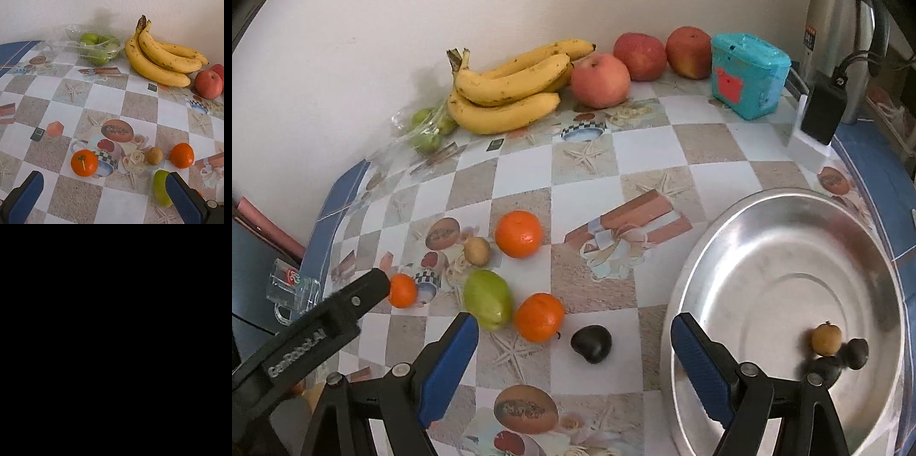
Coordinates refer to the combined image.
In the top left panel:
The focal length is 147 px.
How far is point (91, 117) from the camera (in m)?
0.251
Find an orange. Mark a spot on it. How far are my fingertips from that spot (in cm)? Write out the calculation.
Where the fingertips would meet: at (103, 167), depth ≈ 13.1 cm
Orange: at (84, 163), depth ≈ 18.1 cm
Ahead = object depth - fingertip depth = 18.1 - 13.1 = 5.0 cm
Right of the fingertips ≈ -2.3 cm
Down from the fingertips ≈ 0.8 cm
Total distance = √(ahead² + right² + down²) = √(5.0² + (-2.3)² + 0.8²) = 5.6 cm
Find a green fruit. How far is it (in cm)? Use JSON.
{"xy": [160, 188], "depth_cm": 16.7}
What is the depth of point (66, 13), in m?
0.330
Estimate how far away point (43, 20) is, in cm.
35.3
